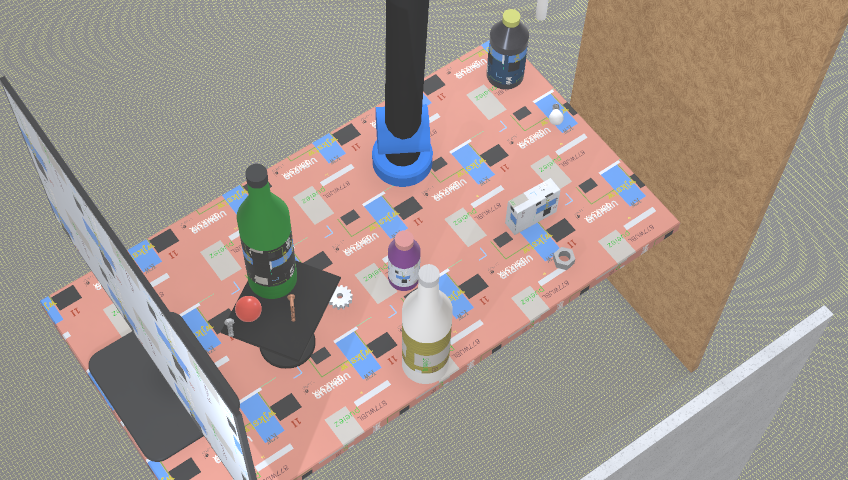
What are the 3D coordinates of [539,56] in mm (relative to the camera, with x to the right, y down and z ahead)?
(300, -477, 3730)

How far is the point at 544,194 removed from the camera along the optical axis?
2.389 meters

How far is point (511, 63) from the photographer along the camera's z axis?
8.256 ft

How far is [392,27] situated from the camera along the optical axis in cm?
204.5

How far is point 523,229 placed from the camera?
7.987 ft

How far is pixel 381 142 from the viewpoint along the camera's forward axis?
7.799 feet

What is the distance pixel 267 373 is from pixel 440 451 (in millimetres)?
964

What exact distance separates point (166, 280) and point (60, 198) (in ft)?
1.036

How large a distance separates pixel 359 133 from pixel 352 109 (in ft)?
3.663

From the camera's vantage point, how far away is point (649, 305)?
10.779 feet

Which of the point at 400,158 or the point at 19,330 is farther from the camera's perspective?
the point at 19,330

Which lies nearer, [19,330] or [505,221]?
[505,221]

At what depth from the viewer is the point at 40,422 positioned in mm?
3200

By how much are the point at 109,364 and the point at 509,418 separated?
1181mm

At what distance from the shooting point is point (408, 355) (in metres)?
2.228

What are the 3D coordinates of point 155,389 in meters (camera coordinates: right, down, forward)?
(-0.425, 0.237, 2.270)

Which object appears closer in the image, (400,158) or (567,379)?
(400,158)
